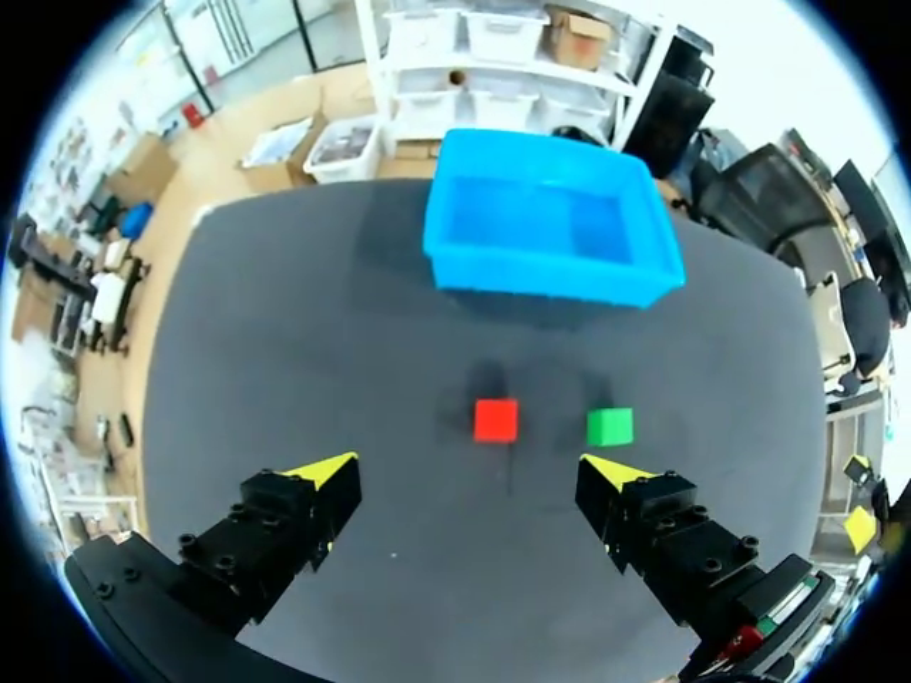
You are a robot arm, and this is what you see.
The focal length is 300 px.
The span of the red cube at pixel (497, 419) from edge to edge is 3 centimeters.
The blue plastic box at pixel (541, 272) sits 23 centimeters from the camera.
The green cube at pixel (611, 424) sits 22 centimeters from the camera.
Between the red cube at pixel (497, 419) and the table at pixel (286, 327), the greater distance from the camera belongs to the table.
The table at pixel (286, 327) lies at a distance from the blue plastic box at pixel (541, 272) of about 25 centimeters.
